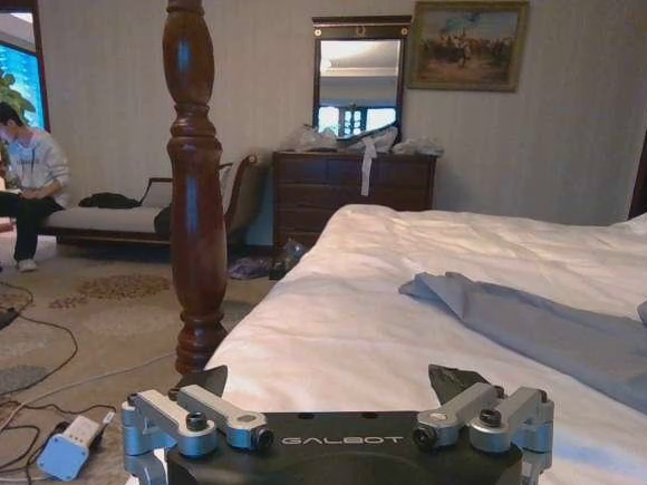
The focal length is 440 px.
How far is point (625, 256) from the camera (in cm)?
96.5
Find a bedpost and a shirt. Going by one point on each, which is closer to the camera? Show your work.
Bedpost: at (195, 190), depth ≈ 72.4 cm
Shirt: at (554, 333), depth ≈ 44.6 cm
Depths: 44.6 < 72.4
Closer to the camera: shirt
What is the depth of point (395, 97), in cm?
341.8
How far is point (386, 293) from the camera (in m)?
0.595
